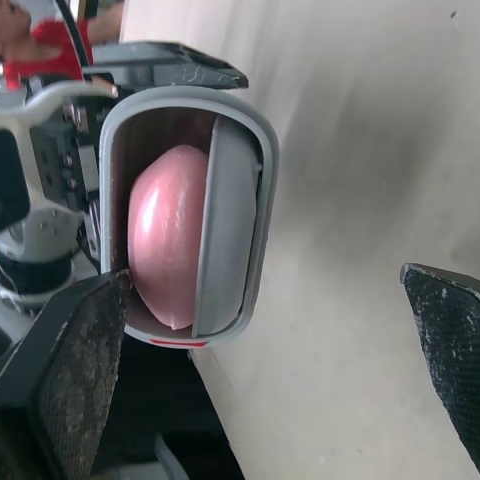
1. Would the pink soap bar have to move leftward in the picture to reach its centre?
no
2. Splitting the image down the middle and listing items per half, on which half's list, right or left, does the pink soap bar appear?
left
